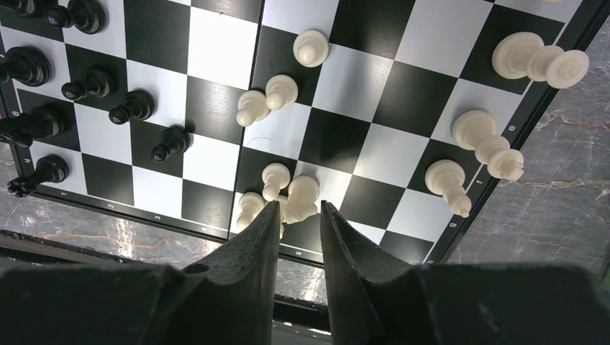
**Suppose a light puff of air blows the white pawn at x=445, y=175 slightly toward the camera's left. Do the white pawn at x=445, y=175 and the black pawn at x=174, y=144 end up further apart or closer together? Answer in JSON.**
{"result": "closer together"}

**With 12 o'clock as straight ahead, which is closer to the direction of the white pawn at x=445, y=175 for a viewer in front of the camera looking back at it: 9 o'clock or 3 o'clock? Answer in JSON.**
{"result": "9 o'clock"}

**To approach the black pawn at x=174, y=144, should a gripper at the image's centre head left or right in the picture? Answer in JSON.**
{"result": "left"}

